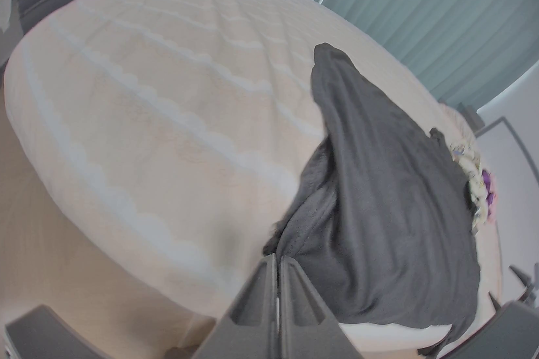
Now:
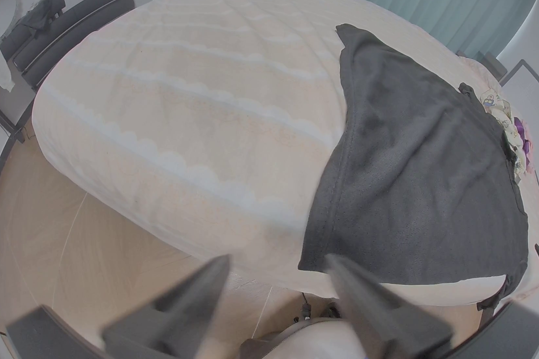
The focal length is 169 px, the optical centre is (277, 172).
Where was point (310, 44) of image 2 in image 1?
[273, 55]
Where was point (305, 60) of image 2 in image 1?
[256, 70]
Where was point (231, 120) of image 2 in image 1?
[142, 120]
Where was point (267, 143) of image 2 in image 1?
[166, 153]
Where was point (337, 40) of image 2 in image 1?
[308, 59]
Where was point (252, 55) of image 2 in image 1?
[201, 54]
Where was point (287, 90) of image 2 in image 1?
[216, 98]
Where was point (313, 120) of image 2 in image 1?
[230, 136]
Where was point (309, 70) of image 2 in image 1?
[254, 81]
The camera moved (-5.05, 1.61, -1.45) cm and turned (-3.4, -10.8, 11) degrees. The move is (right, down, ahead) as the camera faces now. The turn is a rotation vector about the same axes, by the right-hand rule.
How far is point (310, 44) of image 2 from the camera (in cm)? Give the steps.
Match in image 1: (273, 55)
Lens distortion: too large to triangulate
Depth by eye ~ 21.5 cm
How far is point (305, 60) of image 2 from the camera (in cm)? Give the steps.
Match in image 1: (256, 70)
Lens distortion: too large to triangulate
Depth by eye ~ 18.9 cm
